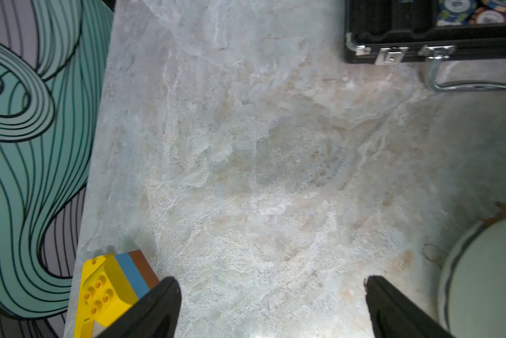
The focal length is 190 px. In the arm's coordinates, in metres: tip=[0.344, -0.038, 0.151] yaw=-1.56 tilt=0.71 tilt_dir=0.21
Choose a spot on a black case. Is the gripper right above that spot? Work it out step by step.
Black case: at (384, 24)
Where the gripper would land: (293, 247)
Gap right in the picture ≈ 0.124 m
Gap up in the picture ≈ 0.260 m
Picture right, in the arm's axes = (cos(yaw), sin(yaw)) = (cos(-1.56), sin(-1.56)) = (0.011, -1.000)
Picture up, in the arm's axes = (-sin(yaw), cos(yaw)) = (1.000, 0.011)
Move = gap right * picture right + gap up * picture up = 0.124 * (0.011, -1.000) + 0.260 * (1.000, 0.011) = (0.261, -0.121) m
New position = tip + move = (0.344, -0.038) + (0.261, -0.121) = (0.605, -0.159) m
Distance to move = sqrt(0.261^2 + (-0.121)^2) = 0.288 m
Lined up (within 0.02 m)? 0.288 >= 0.02, so no
